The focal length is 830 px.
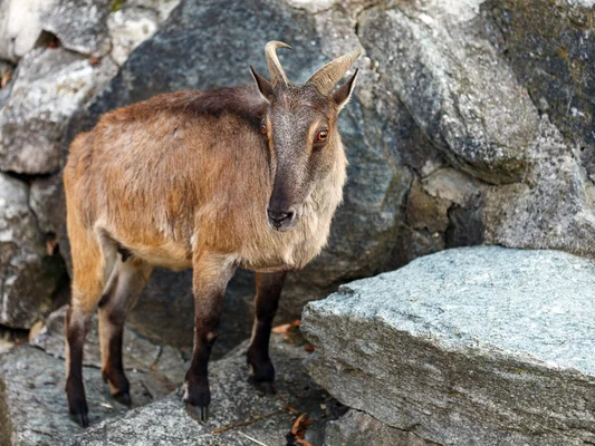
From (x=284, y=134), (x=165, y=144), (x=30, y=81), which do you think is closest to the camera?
(x=284, y=134)

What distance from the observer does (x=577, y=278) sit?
5.01m

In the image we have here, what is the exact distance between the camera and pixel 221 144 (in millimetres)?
5393

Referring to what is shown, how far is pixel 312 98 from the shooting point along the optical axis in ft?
16.0

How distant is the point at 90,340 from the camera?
704 cm

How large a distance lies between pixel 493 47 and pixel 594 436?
3.08 metres

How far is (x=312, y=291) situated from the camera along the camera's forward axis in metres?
6.47

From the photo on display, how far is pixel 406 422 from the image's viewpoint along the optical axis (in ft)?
15.5

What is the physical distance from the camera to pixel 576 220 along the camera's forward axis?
5360 mm

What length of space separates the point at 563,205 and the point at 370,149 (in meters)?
1.46

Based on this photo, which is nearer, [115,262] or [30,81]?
[115,262]

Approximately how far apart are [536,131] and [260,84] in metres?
2.06

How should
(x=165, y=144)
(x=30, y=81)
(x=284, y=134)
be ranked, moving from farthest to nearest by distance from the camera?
(x=30, y=81), (x=165, y=144), (x=284, y=134)

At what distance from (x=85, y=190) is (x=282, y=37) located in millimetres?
1949

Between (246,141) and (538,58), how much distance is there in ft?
7.04

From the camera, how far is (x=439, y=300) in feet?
15.8

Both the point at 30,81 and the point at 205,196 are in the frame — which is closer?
the point at 205,196

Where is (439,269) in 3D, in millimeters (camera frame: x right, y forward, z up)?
(919, 5372, -300)

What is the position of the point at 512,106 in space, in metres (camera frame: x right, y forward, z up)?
(1.52, 5.87, 0.83)

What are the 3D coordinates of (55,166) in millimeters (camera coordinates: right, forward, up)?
(-2135, 7258, 497)

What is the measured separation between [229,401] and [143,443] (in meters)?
0.71

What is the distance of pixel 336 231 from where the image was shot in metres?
6.21
